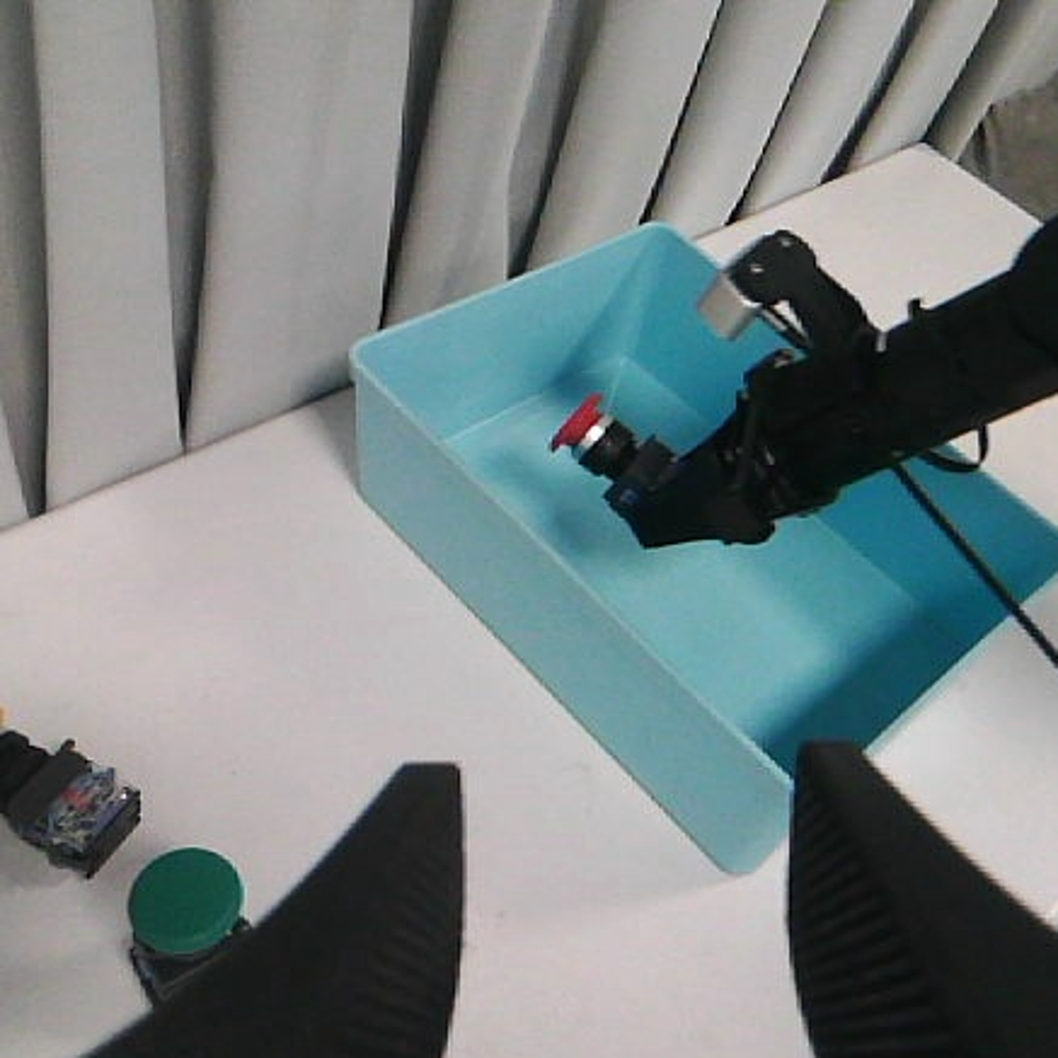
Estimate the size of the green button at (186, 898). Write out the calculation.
Real size ≈ 3.7 cm
Endpoints: (186, 848), (186, 955)
Size in the image = 955 - 848 = 107 px
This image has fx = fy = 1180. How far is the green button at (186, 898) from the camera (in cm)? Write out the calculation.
Distance from the camera = focal length · real size / size in the image = 1180 · 3.7 / 107 = 40.8 cm
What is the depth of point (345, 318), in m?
0.664
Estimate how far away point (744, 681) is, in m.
0.637
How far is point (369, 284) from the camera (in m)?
0.657
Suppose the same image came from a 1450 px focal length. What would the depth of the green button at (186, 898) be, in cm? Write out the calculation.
Distance from the camera = focal length · real size / size in the image = 1450 · 3.7 / 107 = 50.1 cm
